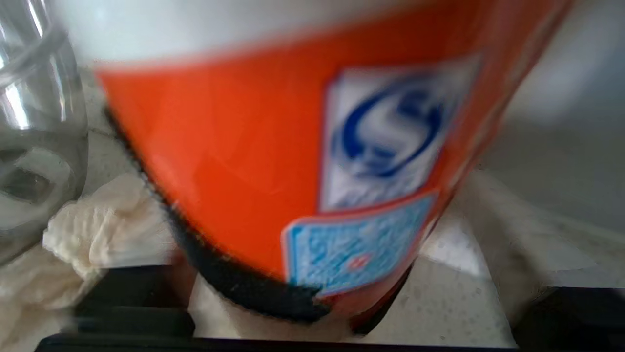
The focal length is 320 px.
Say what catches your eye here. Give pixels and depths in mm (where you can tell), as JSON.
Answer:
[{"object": "orange soap bottle", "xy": [234, 147]}, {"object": "beige rag", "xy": [92, 235], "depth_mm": 135}, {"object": "clear glass bowl", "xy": [30, 121]}]

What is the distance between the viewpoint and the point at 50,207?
151mm

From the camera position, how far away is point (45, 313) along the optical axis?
14.0 cm

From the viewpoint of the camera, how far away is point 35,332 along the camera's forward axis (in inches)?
5.38

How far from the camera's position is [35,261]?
14.3 centimetres

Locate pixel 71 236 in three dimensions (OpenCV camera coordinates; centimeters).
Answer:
(-10.1, 2.4, 13.1)

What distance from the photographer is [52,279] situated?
141 mm

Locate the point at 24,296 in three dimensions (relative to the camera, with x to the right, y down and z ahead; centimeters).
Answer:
(-12.4, 5.0, 13.5)

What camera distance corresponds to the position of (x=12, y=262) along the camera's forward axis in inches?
5.58

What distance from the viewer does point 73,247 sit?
0.431 ft

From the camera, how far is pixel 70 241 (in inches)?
5.13
